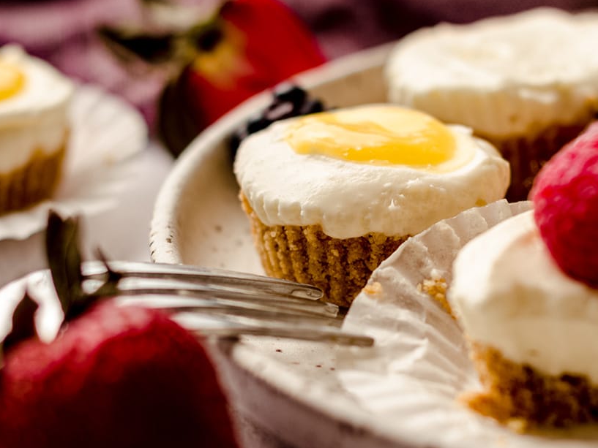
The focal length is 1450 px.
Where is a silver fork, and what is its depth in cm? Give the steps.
Location: (228, 300)
Edges: (81, 265), (373, 342)
Span in the image = sqrt((373 - 81)**2 + (342 - 265)**2) = 302 px
Physical span ~ 5.0 cm
Distance = focal length * physical span / span in the image = 1450 * 5.0 / 302 = 24.0 cm
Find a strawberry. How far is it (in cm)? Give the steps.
Location: (214, 55)
Edges: (119, 57), (312, 36)
Span in the image = sqrt((312 - 119)**2 + (57 - 36)**2) = 194 px
Physical span ~ 5.2 cm
Distance = focal length * physical span / span in the image = 1450 * 5.2 / 194 = 38.9 cm
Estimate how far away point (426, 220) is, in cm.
26.0
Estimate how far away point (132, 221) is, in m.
0.37
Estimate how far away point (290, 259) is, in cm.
27.4
